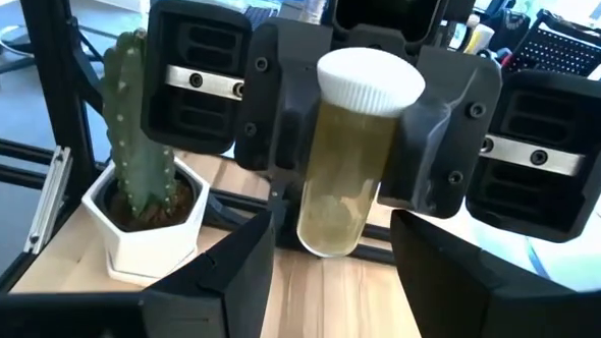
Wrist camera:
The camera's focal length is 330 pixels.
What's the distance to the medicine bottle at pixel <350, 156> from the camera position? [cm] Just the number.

9.3

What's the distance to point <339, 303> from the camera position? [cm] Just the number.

52.4

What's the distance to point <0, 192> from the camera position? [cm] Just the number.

51.5

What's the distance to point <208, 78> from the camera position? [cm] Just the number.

13.7

